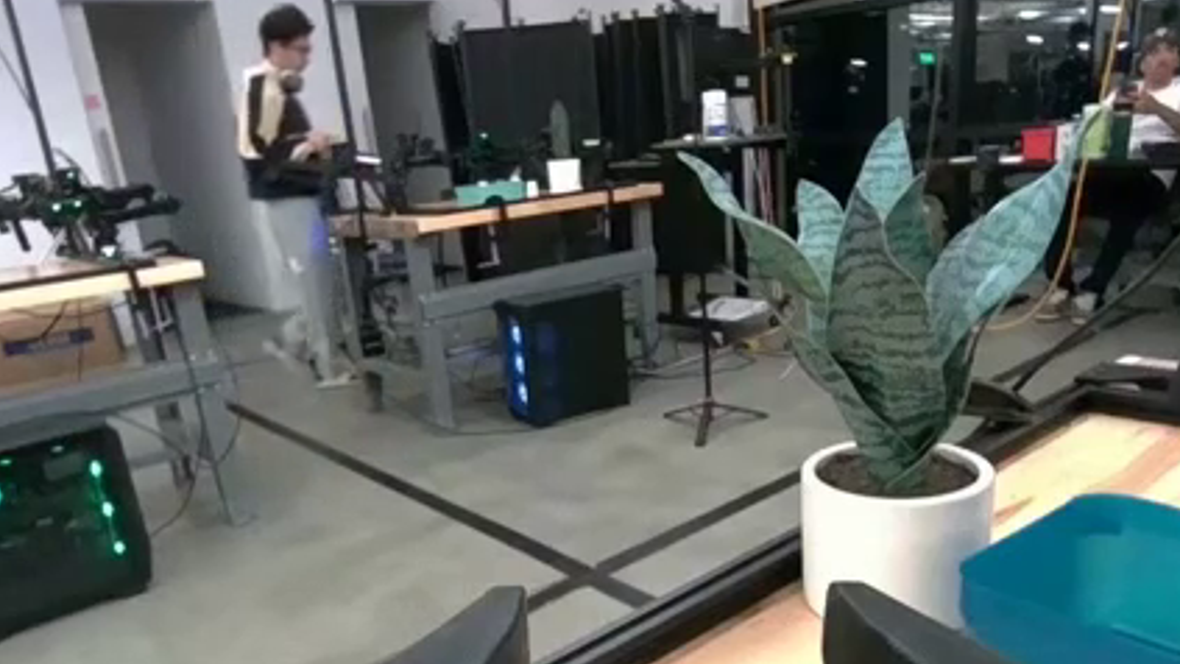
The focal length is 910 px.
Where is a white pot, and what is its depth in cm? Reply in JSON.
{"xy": [885, 542], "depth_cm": 43.6}
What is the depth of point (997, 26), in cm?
405.1
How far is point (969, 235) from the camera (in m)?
0.446
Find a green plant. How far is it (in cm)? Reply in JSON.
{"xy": [891, 294], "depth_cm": 37.7}
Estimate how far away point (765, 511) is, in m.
2.677
